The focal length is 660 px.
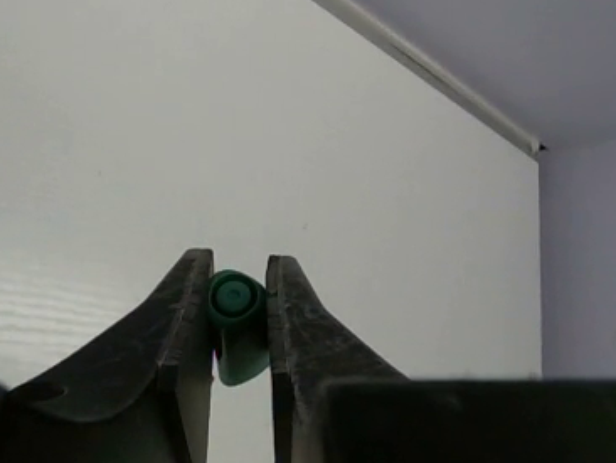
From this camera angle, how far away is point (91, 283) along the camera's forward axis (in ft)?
1.20

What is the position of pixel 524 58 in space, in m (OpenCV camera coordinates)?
(0.220, -0.178, 0.676)

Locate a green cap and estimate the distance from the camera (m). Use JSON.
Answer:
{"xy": [234, 317], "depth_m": 0.127}

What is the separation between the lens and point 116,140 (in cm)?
38.6

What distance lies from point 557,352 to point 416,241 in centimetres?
33.5

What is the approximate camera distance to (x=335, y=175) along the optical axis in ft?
1.79

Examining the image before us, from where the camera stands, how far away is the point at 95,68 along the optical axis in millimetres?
377

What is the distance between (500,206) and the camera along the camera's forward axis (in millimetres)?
787

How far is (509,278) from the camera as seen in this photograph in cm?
78.1

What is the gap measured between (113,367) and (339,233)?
1.525ft

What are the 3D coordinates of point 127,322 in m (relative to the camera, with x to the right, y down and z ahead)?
(-0.027, 0.014, 0.099)

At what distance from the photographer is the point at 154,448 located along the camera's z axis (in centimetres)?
6.9

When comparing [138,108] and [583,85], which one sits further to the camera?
[583,85]

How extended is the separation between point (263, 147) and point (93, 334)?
0.19m

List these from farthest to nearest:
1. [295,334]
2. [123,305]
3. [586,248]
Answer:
[586,248] > [123,305] > [295,334]

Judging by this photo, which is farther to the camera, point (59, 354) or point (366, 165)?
point (366, 165)

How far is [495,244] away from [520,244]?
70mm

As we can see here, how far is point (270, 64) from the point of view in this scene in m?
0.50
